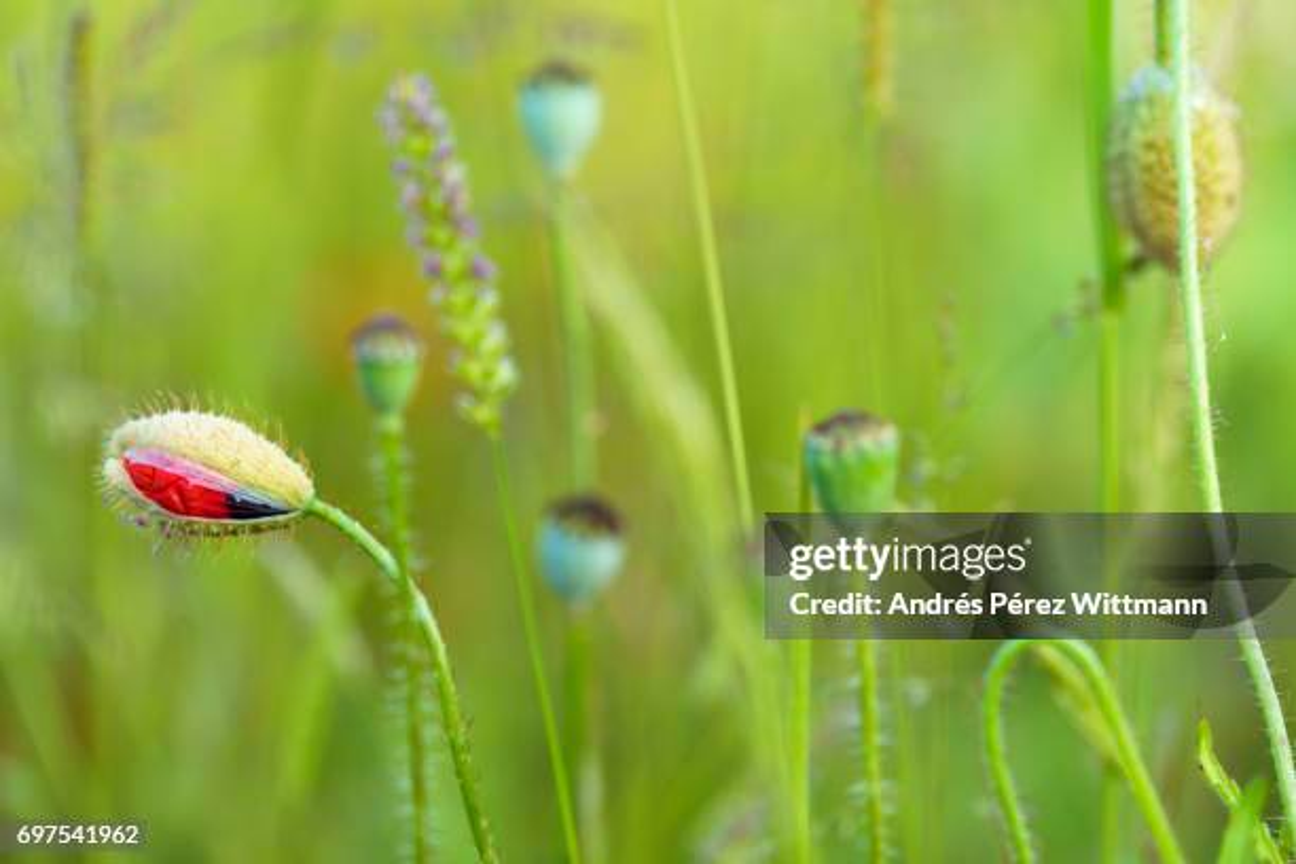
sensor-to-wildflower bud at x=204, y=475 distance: 26.3 cm.
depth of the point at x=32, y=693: 41.2 cm.
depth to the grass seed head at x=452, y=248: 28.5 cm.
